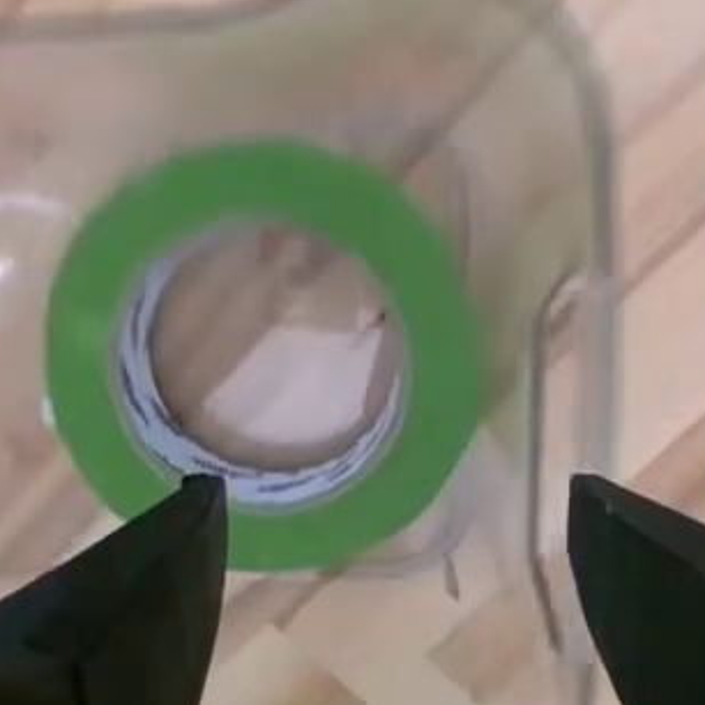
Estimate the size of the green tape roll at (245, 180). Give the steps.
True size: about 11.8 cm
Edges: (46, 369), (478, 343)
Size in pixels = sqrt((478 - 46)^2 + (369 - 343)^2) = 433 px
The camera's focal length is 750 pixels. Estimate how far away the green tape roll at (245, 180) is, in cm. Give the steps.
Depth = focal length * true size / size in pixels = 750 * 11.8 / 433 = 20.4 cm
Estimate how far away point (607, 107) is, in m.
0.203
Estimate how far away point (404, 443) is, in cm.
20.4
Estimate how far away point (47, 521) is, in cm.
25.3
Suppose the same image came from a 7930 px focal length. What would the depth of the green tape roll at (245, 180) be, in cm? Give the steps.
Depth = focal length * true size / size in pixels = 7930 * 11.8 / 433 = 216.1 cm
